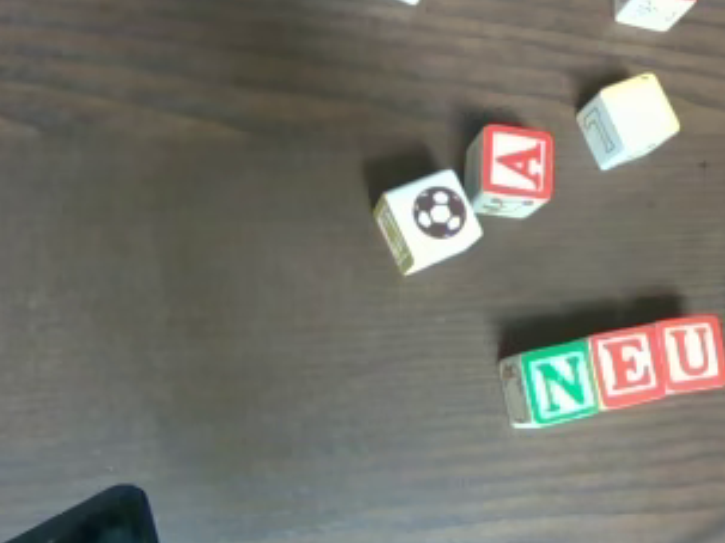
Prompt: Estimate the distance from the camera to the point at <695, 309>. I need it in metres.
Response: 0.342

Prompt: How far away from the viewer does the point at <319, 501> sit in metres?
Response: 0.307

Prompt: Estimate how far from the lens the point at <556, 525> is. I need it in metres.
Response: 0.315

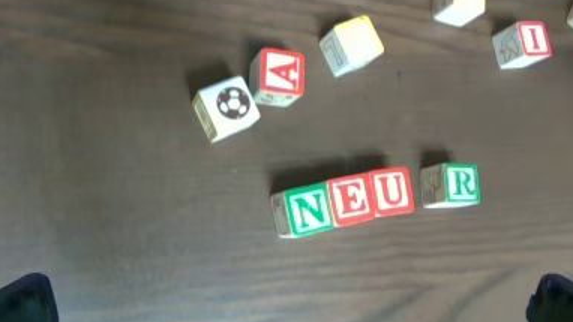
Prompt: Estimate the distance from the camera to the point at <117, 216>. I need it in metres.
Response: 0.299

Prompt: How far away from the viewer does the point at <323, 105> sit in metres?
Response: 0.356

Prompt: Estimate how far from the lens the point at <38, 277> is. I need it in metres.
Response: 0.095

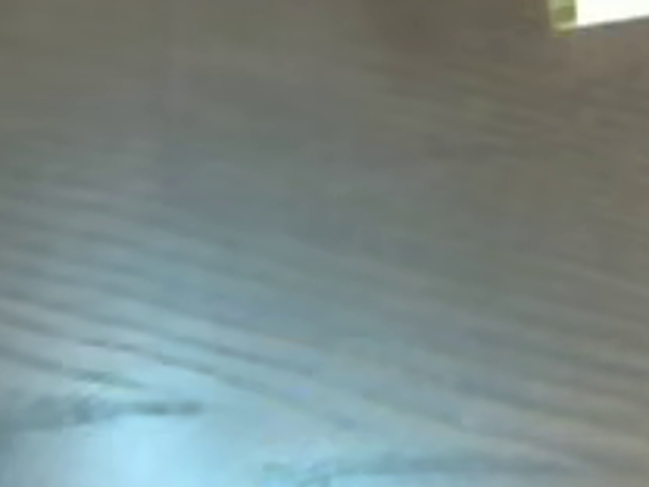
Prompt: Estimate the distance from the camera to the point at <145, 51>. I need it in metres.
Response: 0.269

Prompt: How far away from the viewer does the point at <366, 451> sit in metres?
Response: 0.285

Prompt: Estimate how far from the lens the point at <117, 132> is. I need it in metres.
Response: 0.272

